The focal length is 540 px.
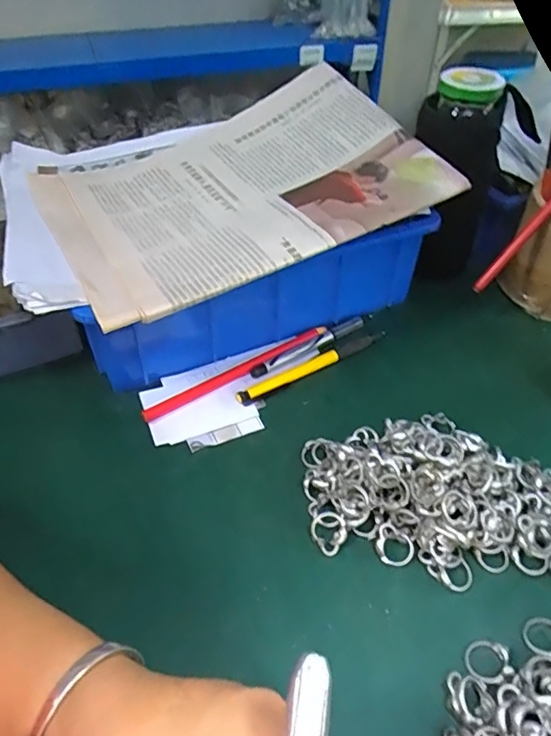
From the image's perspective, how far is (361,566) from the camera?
31.2 centimetres

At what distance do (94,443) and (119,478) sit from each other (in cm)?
3.7

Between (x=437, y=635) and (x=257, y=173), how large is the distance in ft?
1.109

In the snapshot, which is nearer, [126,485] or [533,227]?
[126,485]

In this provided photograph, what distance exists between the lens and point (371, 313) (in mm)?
469

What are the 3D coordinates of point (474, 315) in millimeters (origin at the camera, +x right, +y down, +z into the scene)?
(169, -44, 458)

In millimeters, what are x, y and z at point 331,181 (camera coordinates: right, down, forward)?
(43, -142, 412)

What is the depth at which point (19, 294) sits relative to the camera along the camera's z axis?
0.337 metres

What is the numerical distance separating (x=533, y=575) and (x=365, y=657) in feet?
0.356

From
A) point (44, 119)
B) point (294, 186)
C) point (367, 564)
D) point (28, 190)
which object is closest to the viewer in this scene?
point (367, 564)

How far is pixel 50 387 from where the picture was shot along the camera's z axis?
16.46 inches

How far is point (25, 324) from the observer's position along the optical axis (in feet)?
1.280

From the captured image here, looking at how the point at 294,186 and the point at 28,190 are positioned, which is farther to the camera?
the point at 28,190

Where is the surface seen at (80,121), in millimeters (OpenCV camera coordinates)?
(-767, -969, 2126)

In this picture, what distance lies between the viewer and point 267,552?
1.044ft

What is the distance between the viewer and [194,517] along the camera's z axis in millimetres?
337

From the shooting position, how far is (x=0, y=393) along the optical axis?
0.417m

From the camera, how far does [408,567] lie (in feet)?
1.018

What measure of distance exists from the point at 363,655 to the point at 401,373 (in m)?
0.203

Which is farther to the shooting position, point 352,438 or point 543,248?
point 543,248

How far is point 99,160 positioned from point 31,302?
217 mm

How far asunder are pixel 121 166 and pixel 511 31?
150.3 centimetres

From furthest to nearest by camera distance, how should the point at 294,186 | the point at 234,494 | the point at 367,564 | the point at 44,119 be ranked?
the point at 44,119 → the point at 294,186 → the point at 234,494 → the point at 367,564
